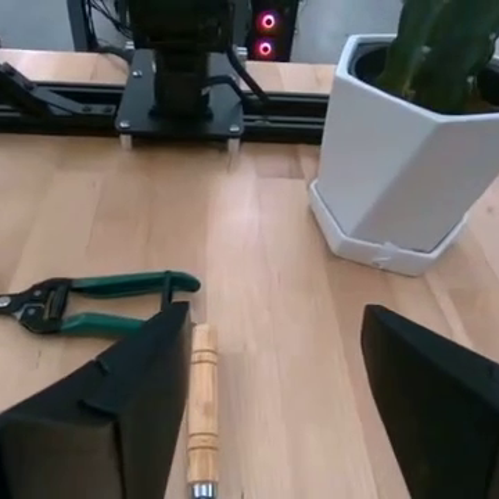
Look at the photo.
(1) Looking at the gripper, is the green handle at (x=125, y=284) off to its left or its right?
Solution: Left
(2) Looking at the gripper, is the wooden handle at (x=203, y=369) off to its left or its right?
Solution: Left
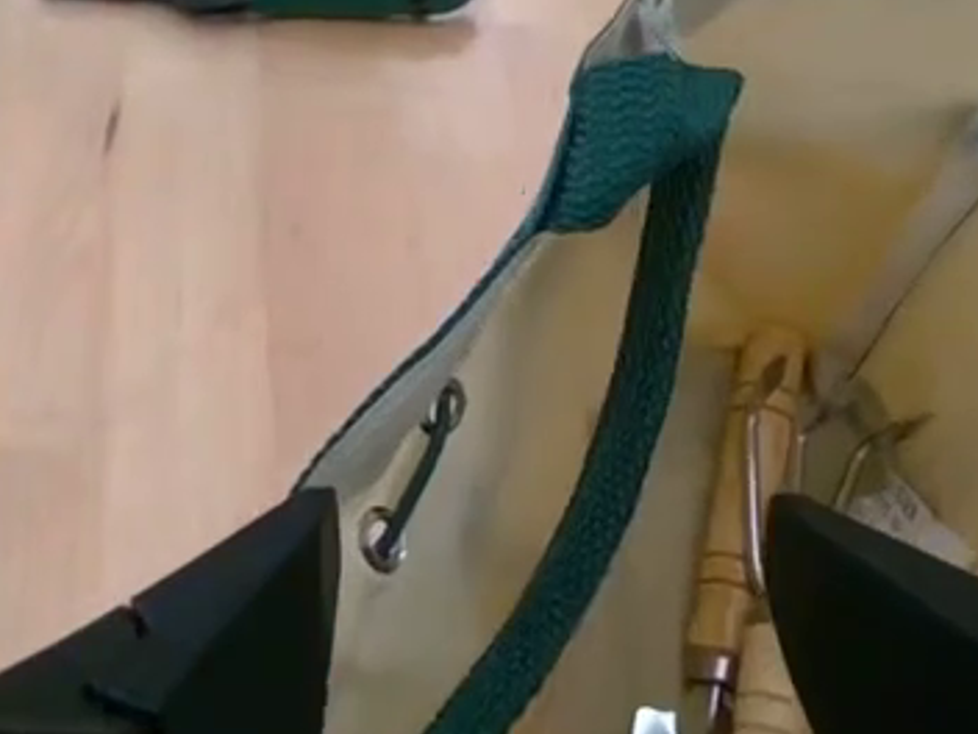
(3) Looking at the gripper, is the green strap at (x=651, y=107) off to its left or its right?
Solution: Right
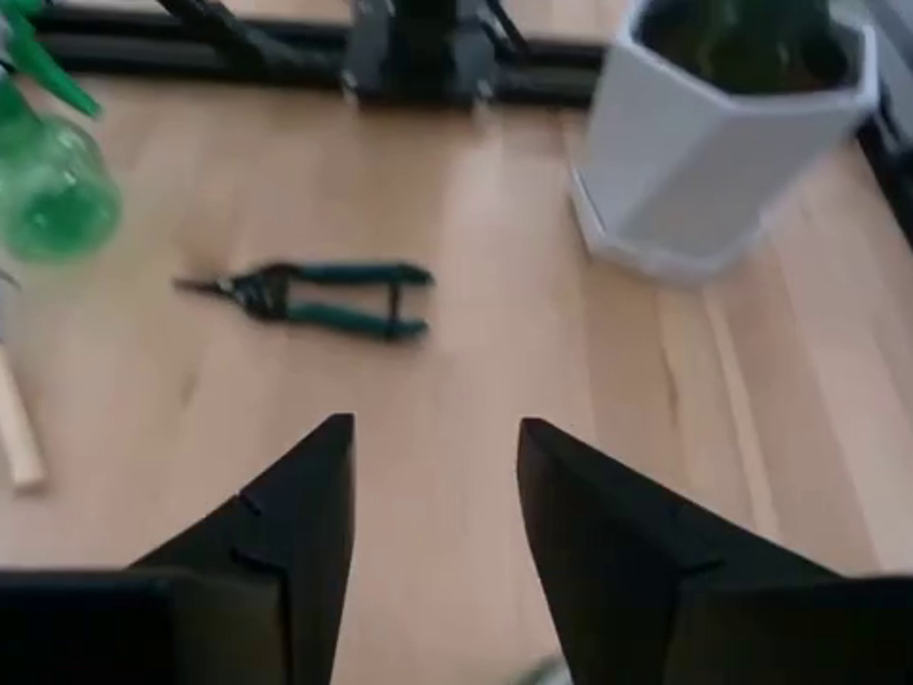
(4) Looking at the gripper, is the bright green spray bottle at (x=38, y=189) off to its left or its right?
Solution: Left
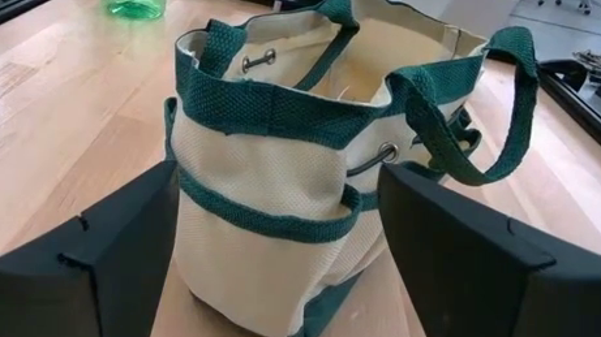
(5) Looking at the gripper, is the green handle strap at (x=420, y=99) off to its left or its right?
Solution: Right
